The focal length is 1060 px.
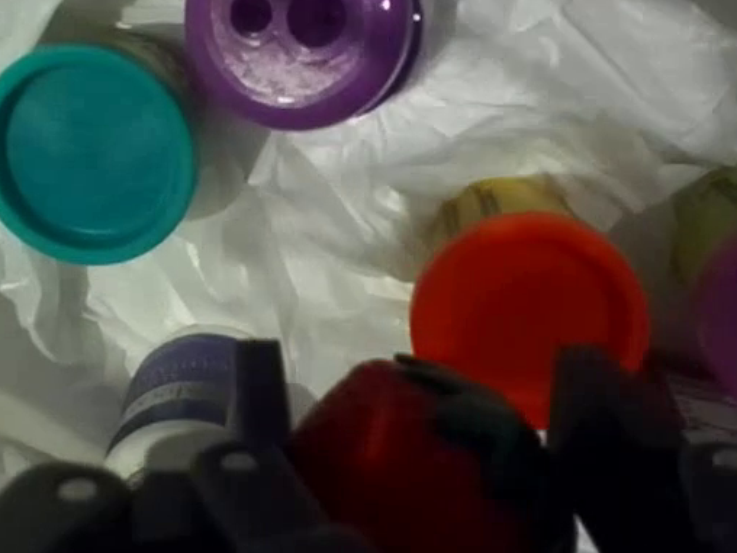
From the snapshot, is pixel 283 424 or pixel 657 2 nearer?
pixel 283 424

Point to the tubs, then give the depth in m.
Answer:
[89,156], 0.232 m

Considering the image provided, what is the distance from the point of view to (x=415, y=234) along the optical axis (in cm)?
28.4

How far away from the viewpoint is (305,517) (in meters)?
0.113

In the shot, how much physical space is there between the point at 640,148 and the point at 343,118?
90mm

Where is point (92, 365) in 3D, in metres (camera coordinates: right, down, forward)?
(-0.079, 0.025, 0.296)

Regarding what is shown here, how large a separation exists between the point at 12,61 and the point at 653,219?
163 mm

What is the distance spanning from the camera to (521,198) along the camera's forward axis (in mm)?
263

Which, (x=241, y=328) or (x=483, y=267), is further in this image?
(x=241, y=328)

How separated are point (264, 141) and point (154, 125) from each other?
5.1 centimetres

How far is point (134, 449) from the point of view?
0.245m

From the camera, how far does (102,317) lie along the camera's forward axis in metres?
0.296

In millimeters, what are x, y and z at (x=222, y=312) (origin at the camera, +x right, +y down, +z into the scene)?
(-41, 10, 293)

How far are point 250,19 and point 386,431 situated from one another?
0.320ft

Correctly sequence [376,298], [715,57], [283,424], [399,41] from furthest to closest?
[376,298] → [715,57] → [399,41] → [283,424]

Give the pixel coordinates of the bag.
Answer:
(573, 7)

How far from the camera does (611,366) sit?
15.9cm

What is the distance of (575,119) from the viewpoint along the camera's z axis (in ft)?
0.884

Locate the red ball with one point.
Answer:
(398, 502)

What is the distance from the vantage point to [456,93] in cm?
26.8
